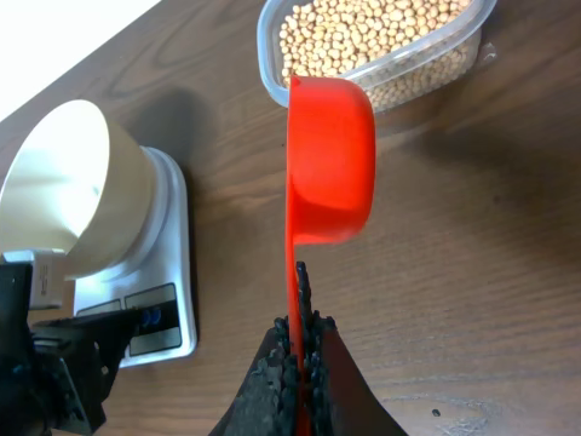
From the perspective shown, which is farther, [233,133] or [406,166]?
[233,133]

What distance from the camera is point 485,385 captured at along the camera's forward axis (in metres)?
0.226

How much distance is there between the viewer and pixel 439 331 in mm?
246

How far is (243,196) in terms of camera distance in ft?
1.178

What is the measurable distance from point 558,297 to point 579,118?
11.1cm

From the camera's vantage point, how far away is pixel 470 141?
10.57 inches

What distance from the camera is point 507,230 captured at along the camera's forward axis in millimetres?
242

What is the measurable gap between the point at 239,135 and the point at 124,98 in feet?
0.722

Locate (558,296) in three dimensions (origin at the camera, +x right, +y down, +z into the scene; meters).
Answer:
(0.151, 0.044, 0.220)

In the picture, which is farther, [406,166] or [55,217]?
[55,217]

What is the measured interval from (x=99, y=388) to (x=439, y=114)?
32.0 centimetres

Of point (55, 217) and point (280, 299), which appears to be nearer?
point (280, 299)

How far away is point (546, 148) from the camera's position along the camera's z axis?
0.798 feet

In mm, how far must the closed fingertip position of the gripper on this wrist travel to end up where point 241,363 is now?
236

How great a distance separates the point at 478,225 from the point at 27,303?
0.301 metres

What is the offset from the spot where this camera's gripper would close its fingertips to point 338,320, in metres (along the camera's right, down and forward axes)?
(0.034, 0.039, 0.187)

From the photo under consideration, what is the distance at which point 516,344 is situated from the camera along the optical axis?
0.224 metres

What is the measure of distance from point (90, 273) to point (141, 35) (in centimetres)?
35.5

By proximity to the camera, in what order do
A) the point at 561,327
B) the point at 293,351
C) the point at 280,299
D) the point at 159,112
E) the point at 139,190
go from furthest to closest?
1. the point at 159,112
2. the point at 139,190
3. the point at 280,299
4. the point at 561,327
5. the point at 293,351

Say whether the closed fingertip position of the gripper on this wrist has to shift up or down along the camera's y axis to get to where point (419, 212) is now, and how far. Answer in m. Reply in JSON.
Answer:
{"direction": "up", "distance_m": 0.038}

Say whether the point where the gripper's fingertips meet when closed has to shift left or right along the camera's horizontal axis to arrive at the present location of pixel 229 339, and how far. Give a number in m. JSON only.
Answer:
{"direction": "left", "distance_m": 0.050}

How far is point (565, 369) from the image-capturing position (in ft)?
0.688

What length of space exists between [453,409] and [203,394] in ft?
0.636

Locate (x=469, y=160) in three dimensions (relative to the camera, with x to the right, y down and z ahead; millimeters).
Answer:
(121, -39, 265)

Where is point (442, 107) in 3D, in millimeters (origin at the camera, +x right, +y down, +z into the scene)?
(111, -81, 285)

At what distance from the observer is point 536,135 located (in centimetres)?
24.8

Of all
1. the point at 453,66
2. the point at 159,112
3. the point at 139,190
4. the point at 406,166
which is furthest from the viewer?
the point at 159,112
